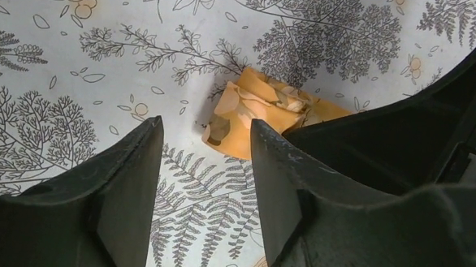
<question>Determine whether the gripper is lined up with the floral cloth at x=74, y=3 to a tolerance of 3 cm. Reply YES or NO.</question>
<answer>NO</answer>
<question>How far does the hand have to reach forward to get level with the floral cloth at x=74, y=3? Give it in centimeters.</question>
<answer>6.7 cm</answer>
